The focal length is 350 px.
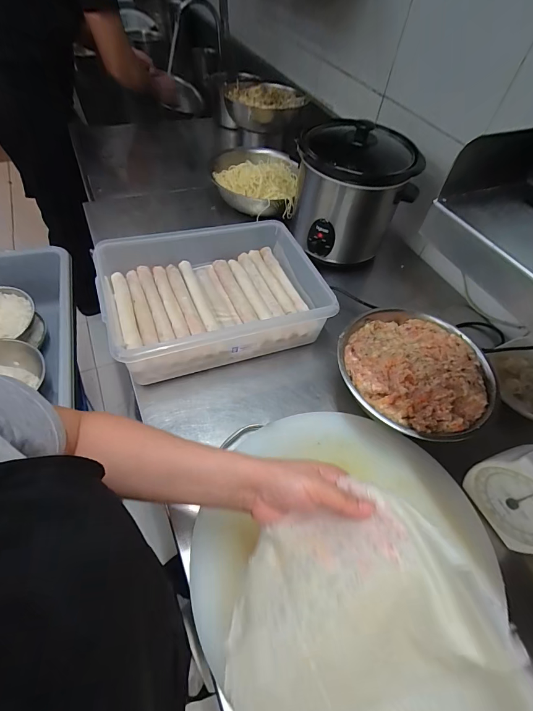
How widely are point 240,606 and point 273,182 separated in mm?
835

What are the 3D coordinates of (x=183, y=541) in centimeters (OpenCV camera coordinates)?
(-10.5, 23.5, 43.9)

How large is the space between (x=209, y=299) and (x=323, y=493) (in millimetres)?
435

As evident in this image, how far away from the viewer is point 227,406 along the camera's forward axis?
0.55m

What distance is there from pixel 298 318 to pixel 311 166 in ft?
0.97

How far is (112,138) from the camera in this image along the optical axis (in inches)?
41.48

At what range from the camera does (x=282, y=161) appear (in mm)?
903

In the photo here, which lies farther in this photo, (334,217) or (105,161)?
(105,161)

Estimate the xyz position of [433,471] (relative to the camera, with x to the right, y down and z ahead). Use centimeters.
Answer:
(24.3, 16.9, 50.7)

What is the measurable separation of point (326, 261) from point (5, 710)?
2.441 feet

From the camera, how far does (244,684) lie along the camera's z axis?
25.8 cm

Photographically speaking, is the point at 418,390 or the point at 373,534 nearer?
the point at 373,534

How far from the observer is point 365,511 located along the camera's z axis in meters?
0.30

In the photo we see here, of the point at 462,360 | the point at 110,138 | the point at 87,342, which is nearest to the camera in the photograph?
the point at 462,360

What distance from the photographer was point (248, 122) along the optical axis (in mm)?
910

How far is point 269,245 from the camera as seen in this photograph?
0.72 m

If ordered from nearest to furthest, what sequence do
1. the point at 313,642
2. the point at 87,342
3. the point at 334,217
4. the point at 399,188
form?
the point at 313,642, the point at 399,188, the point at 334,217, the point at 87,342

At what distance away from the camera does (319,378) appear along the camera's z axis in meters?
0.61

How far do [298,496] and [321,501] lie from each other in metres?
0.02

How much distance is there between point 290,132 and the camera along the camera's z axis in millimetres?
966

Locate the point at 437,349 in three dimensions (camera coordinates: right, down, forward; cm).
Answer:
(27.2, -0.9, 55.3)

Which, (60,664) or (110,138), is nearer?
(60,664)

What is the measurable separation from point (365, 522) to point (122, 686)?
0.20 m
